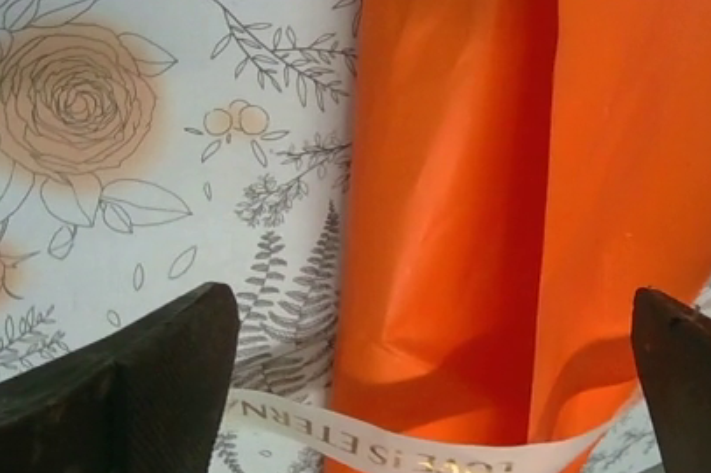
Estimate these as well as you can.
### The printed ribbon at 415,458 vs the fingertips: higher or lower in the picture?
The printed ribbon at 415,458 is lower in the picture.

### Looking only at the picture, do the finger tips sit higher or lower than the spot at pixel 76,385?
In the picture, the finger tips appear higher than the spot at pixel 76,385.

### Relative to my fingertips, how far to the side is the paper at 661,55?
That's 2.8 inches to the right.

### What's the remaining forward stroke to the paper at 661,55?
3.8 inches or so.

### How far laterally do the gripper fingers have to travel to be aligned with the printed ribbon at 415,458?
For the printed ribbon at 415,458: 0.2 inches to the left.

